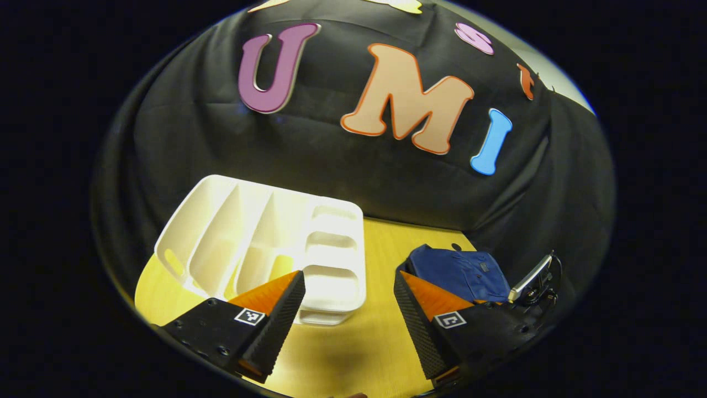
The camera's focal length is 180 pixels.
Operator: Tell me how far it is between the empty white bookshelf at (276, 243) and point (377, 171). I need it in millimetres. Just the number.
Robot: 354
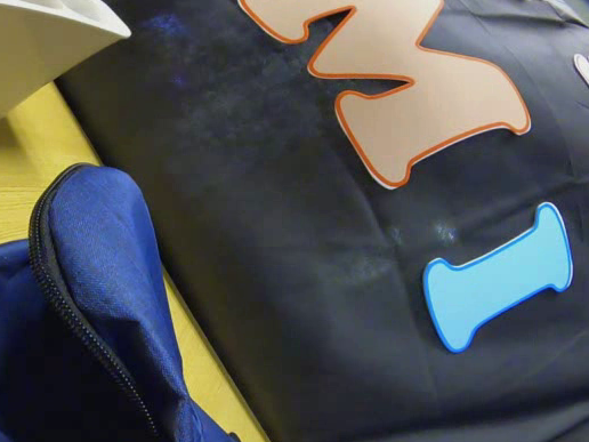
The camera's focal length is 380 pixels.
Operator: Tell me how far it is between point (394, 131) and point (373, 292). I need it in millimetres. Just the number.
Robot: 256
